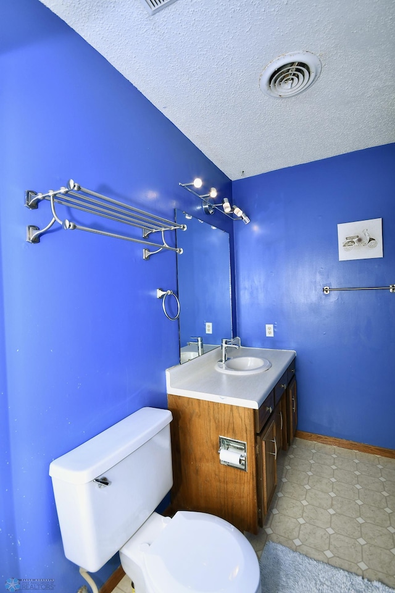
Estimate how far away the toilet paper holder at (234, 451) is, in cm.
138.8
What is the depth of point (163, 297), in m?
1.583
